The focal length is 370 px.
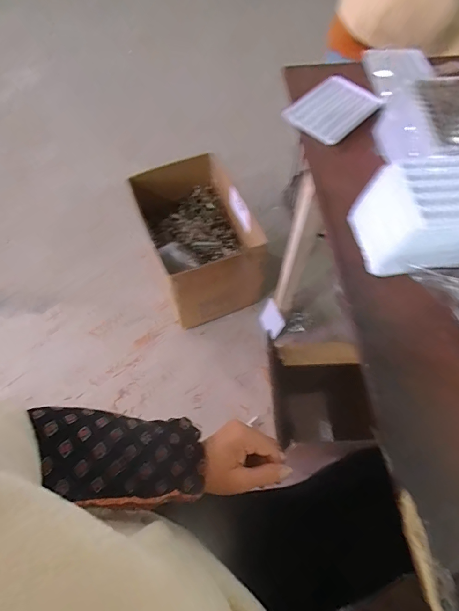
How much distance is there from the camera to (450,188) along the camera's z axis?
14.99 inches

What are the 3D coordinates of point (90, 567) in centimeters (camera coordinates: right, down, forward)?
(-6.7, 12.5, 17.8)

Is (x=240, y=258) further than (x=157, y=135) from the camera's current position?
No

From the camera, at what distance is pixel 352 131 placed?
558 mm

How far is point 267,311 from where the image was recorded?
1.15 m

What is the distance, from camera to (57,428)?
1.232 ft

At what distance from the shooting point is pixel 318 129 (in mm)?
563

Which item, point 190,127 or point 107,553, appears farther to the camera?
point 190,127

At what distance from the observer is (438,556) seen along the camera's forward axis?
1.067ft

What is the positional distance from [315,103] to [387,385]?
0.44 meters

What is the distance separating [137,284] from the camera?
1315 mm

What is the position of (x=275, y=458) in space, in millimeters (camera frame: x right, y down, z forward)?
(51, 171, 418)

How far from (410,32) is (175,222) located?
0.72 m

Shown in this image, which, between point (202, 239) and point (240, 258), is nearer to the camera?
point (240, 258)

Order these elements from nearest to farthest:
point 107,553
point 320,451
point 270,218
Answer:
point 107,553, point 320,451, point 270,218

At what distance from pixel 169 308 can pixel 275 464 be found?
0.89m

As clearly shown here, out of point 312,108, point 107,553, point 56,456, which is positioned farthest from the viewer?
point 312,108

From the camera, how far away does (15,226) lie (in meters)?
1.50

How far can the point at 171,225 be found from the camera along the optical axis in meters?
1.13

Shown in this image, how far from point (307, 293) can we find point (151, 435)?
0.91m

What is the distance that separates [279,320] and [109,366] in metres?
0.54

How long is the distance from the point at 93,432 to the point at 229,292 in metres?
0.75

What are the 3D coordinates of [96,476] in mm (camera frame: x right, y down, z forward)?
(-131, 169, 369)
